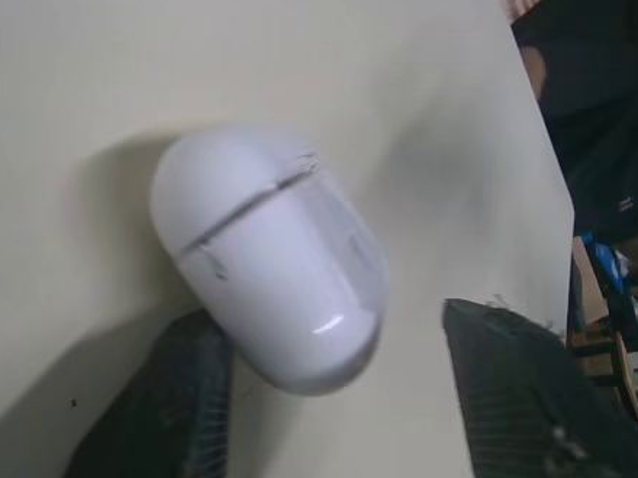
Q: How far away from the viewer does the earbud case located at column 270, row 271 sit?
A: Around 0.07 m.
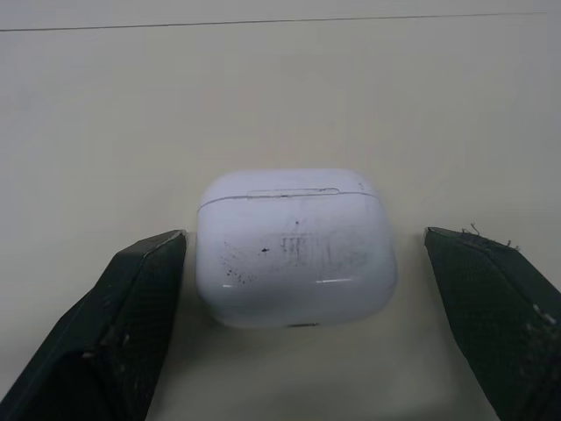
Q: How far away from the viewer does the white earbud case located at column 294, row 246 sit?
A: Around 0.08 m.
